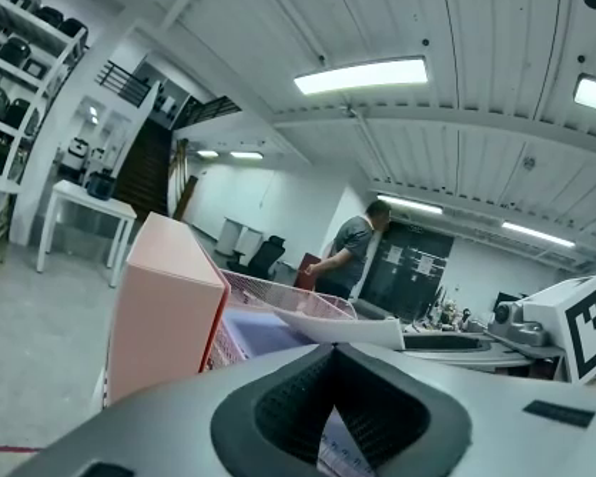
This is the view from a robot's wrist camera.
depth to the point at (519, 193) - 199 centimeters
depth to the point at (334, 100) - 232 centimeters
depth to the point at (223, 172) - 543 centimeters
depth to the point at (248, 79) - 254 centimeters
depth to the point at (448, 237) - 391 centimeters
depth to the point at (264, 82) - 250 centimeters
